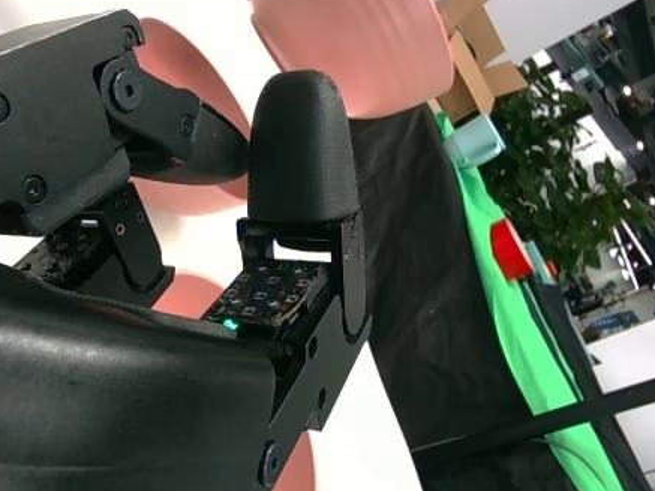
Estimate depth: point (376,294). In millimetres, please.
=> 1026 millimetres
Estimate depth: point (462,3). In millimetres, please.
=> 2083 millimetres
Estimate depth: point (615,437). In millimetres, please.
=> 1116 millimetres
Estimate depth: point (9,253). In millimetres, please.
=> 231 millimetres
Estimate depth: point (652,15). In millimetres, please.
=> 3795 millimetres
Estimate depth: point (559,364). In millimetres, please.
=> 984 millimetres
